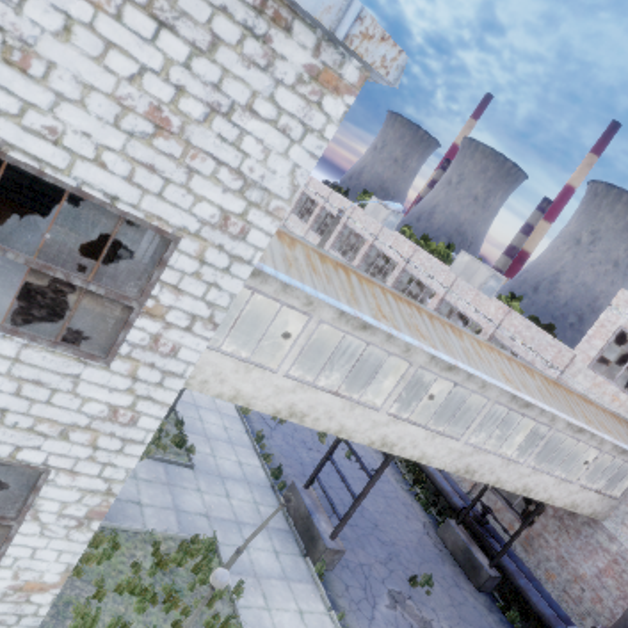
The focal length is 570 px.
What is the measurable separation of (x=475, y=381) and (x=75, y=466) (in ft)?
33.4

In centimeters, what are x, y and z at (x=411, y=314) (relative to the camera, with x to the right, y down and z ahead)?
(250, 2, 1441)

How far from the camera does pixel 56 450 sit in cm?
829

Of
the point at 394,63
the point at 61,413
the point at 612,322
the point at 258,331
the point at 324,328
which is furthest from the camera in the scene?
the point at 324,328

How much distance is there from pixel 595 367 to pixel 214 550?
62.8ft

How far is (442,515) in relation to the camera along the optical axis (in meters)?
24.6

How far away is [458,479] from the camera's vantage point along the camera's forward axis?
27.1 m

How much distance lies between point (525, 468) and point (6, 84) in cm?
1687

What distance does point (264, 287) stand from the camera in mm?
11361

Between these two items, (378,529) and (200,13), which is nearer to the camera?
(200,13)

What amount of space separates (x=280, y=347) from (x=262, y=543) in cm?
565

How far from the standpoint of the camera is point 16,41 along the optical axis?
603cm

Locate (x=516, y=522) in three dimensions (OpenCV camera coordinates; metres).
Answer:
(8.73, 8.96, 23.96)

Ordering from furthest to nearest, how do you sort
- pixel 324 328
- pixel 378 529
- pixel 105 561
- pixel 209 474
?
pixel 324 328
pixel 378 529
pixel 209 474
pixel 105 561

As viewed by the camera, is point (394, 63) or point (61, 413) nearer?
point (394, 63)

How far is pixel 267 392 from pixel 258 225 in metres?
5.51

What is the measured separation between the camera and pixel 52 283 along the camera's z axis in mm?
12093

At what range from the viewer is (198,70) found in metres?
6.77

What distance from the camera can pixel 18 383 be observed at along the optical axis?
7640 mm

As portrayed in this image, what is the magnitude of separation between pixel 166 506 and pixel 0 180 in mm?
9503

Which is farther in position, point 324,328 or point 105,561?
point 324,328

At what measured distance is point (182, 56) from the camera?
6.65 metres

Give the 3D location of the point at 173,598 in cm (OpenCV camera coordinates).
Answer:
(-306, 623, 1233)
